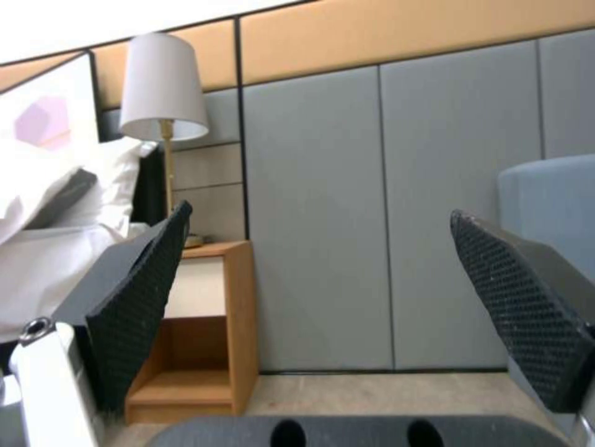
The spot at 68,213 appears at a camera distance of 1.01m.
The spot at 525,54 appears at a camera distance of 1.05m.
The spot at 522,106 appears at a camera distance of 1.05m.
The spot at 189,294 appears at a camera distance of 0.94m.
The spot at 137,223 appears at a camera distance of 1.16m.
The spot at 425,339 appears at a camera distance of 1.09m.
